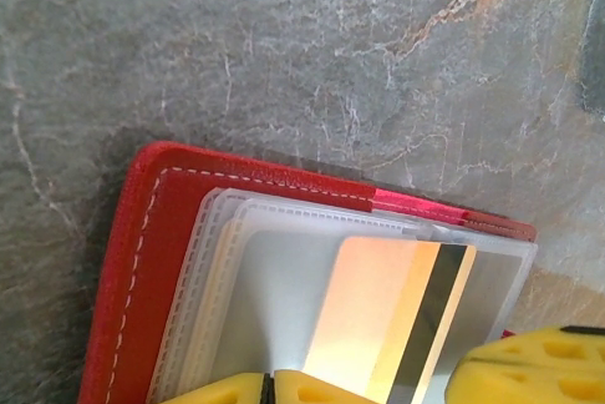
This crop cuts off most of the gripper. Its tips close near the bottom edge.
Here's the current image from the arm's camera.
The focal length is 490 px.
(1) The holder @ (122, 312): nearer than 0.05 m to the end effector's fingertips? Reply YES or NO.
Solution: YES
